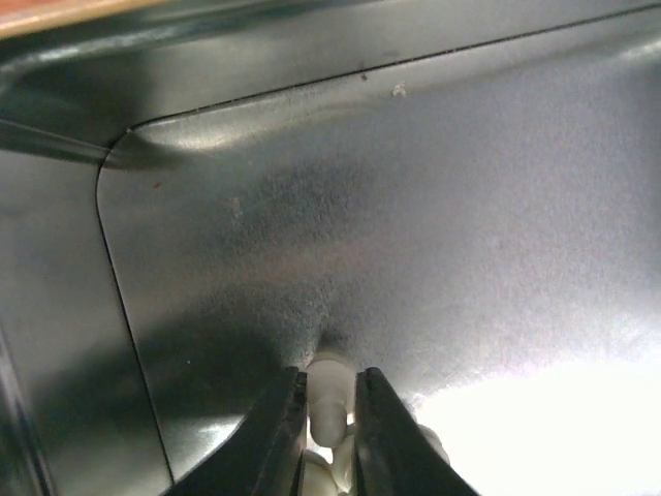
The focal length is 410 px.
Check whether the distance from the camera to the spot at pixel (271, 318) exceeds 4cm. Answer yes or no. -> yes
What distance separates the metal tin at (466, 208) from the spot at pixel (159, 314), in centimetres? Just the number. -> 8.4
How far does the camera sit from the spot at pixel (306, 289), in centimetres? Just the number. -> 10.4
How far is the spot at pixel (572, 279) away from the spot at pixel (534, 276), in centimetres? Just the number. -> 1.0
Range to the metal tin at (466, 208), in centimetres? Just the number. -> 10.4
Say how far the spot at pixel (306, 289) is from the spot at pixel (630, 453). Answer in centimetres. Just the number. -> 10.1
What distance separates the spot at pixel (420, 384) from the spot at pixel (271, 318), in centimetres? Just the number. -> 4.4
